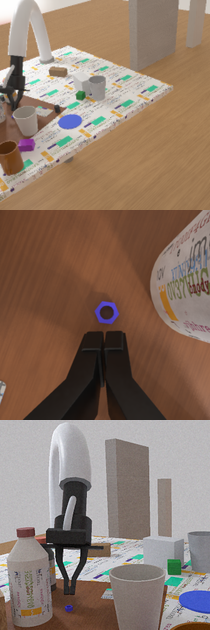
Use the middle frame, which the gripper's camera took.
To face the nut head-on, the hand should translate 0 cm right and 1 cm up.
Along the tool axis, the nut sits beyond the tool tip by 2 cm.
